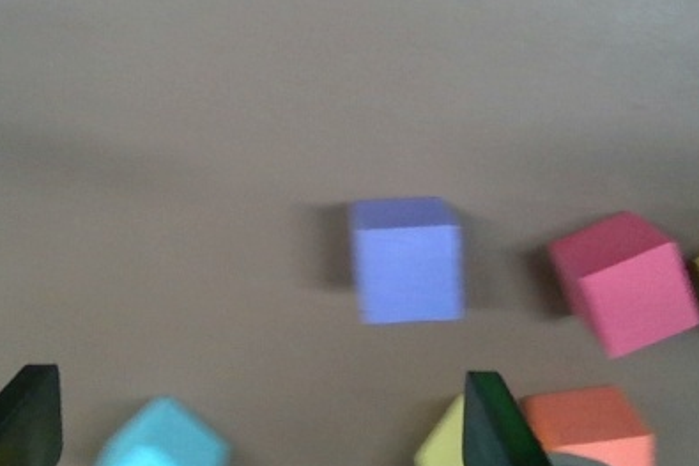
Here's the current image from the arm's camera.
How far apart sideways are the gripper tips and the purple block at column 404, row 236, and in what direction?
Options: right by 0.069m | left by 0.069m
right by 0.069m

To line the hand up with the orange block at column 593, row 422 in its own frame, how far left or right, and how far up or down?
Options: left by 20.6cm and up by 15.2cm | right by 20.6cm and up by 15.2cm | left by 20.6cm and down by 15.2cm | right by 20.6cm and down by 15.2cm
right by 20.6cm and down by 15.2cm

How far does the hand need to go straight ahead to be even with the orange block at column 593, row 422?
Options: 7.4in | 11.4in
11.4in

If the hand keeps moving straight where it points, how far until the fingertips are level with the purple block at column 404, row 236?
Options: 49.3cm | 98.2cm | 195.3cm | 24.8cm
24.8cm

